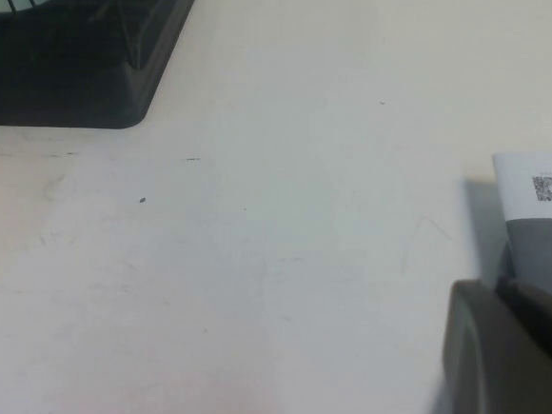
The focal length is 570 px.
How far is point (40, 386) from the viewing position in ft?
0.818

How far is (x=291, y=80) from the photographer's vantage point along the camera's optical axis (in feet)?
1.464

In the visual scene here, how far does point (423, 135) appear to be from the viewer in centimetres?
38.8

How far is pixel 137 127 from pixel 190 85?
65 millimetres

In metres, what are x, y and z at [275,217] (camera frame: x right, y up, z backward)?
(0.000, -0.006, -0.329)

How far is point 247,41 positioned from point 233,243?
0.807 feet

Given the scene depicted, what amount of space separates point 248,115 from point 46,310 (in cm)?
19.6

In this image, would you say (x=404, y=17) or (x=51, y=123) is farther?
(x=404, y=17)

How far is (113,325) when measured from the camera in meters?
0.273

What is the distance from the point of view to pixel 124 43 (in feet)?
1.279

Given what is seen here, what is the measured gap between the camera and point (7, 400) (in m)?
0.245

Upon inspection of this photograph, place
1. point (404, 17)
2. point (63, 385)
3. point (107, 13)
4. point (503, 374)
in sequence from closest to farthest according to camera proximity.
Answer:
point (503, 374) < point (63, 385) < point (107, 13) < point (404, 17)

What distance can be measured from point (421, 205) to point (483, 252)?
4.6 centimetres

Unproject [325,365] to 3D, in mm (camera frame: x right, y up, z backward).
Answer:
(22, -70, -255)

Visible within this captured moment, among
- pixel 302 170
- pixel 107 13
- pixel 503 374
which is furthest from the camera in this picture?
pixel 107 13

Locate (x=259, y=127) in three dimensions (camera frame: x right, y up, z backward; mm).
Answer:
(-12, 56, -399)

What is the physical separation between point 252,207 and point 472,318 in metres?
0.240

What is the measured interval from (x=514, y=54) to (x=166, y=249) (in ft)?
1.087

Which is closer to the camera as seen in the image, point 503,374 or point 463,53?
point 503,374

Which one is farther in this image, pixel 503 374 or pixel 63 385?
pixel 63 385

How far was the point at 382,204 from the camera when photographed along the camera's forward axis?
0.336 m

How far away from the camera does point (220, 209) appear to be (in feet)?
1.097

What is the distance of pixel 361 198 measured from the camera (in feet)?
1.115
